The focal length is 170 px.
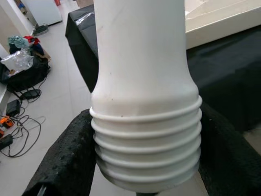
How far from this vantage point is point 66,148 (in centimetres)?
6.1

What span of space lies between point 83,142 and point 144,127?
2.5 cm

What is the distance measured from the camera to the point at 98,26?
6.8cm

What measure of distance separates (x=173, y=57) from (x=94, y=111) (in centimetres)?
4.0

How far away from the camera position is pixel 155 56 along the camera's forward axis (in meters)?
0.06

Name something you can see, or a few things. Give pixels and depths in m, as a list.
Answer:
- table leg [142, 81]: 0.061 m

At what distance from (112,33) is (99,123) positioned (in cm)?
3.6

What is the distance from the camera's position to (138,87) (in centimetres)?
6.1

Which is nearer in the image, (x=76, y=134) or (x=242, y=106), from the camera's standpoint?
(x=76, y=134)

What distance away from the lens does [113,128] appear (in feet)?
0.21

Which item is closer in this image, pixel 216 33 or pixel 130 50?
pixel 130 50

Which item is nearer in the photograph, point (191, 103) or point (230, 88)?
point (191, 103)

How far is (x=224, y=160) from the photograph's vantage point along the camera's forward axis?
0.200 ft

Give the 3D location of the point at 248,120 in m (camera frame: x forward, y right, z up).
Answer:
(0.256, 0.182, -0.035)

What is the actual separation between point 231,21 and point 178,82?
12.63 inches

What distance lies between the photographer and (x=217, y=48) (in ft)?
0.96

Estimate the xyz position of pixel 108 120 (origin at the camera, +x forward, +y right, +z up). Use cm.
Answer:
(6.5, -0.9, -0.9)

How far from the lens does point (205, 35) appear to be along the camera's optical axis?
310 mm
